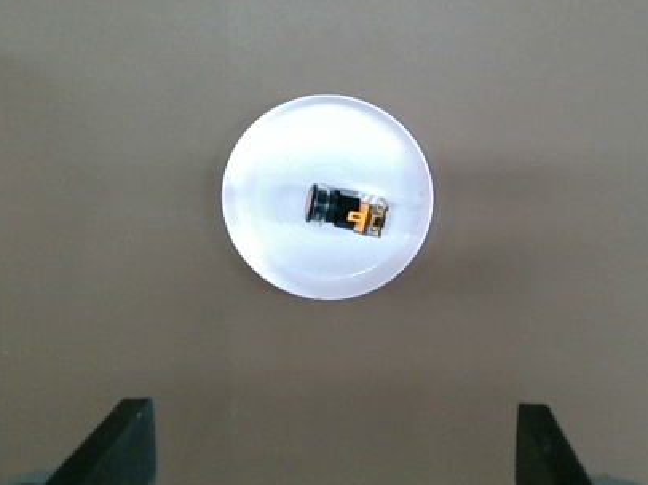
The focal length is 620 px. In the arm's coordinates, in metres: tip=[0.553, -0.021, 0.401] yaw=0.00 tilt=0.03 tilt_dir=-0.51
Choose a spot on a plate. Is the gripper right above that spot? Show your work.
Plate: at (337, 142)
Going straight down, the gripper lands at: (353, 208)
Error right in the picture ≈ -0.013 m
Error up in the picture ≈ 0.055 m
Picture right, in the arm's axes = (cos(yaw), sin(yaw)) = (cos(0.00), sin(0.00)) = (1.000, 0.000)
Picture up, in the arm's axes = (-sin(yaw), cos(yaw)) = (0.000, 1.000)
Move = error right × picture right + error up × picture up = -0.013 × (1.000, 0.000) + 0.055 × (0.000, 1.000) = (-0.013, 0.055) m
Goal = tip + move = (0.553, -0.021) + (-0.013, 0.055) = (0.540, 0.034) m
Length of the move = √((-0.013)² + 0.055²) = 0.057 m
Lined up (within 0.02 m)? 0.057 ≥ 0.02, so no
